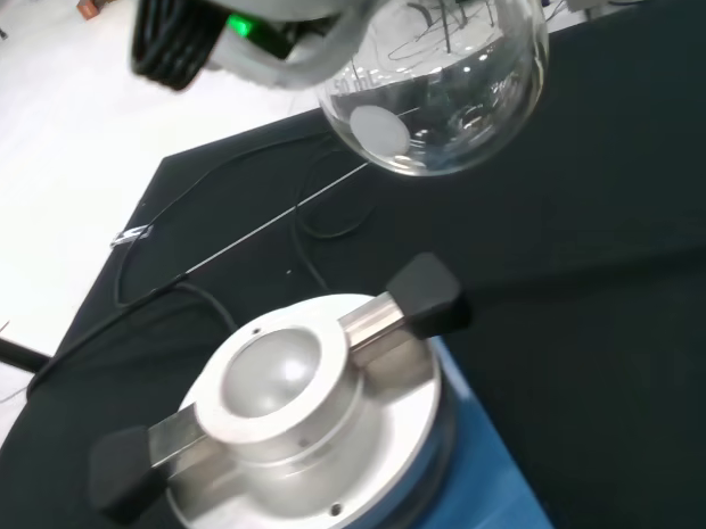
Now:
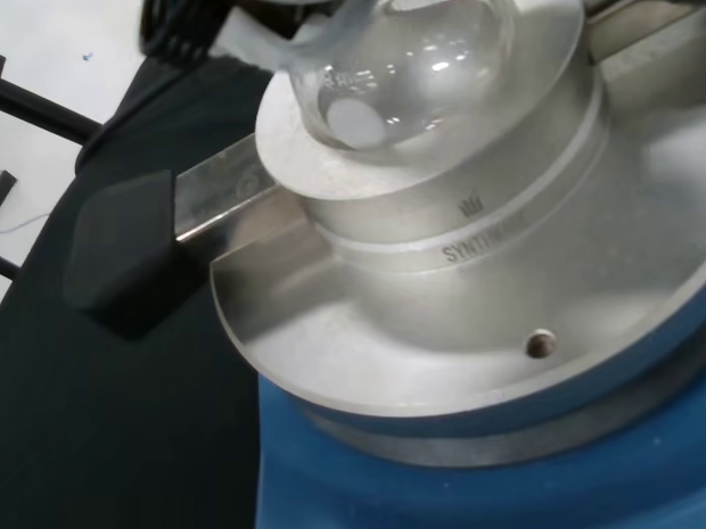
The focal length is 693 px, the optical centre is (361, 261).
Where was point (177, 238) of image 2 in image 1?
[152, 465]
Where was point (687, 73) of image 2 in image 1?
[404, 368]
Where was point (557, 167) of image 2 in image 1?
[343, 420]
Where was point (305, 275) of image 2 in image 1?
[222, 481]
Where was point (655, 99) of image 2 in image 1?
[390, 381]
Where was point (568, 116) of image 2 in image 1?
[346, 396]
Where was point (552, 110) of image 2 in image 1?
[337, 396]
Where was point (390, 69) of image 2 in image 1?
[263, 378]
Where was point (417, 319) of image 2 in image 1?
[281, 501]
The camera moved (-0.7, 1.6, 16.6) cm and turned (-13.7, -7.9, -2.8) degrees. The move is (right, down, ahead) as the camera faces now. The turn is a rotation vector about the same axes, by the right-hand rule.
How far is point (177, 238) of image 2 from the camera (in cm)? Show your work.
Same point in image 1: (152, 465)
Lens distortion: small
With the camera's turn undone = (152, 465) rotated by (13.7, 7.9, 2.8) degrees = (254, 283)
Parallax in x = 254 - 177 = 77 px
Pixels from centre = 254 - 361 = -107 px
Depth = (focal length × move right - pixels from centre × move ahead) / parallax = (693 × (-0.7) - (-107) × 16.6) / 77 = (-485.1 - (-1776.2)) / 77 = 1291.1 / 77 = 16.8 cm
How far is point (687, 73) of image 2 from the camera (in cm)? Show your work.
Same point in image 1: (404, 368)
Lens distortion: small
With the camera's turn undone = (404, 368) rotated by (13.7, 7.9, 2.8) degrees = (500, 206)
Parallax in x = 500 - 687 = -187 px
Pixels from centre = 500 - 361 = 139 px
Depth = (focal length × move right - pixels from centre × move ahead) / parallax = (693 × (-0.7) - 139 × 16.6) / (-187) = (-485.1 - 2307.4) / (-187) = -2792.5 / (-187) = 14.9 cm
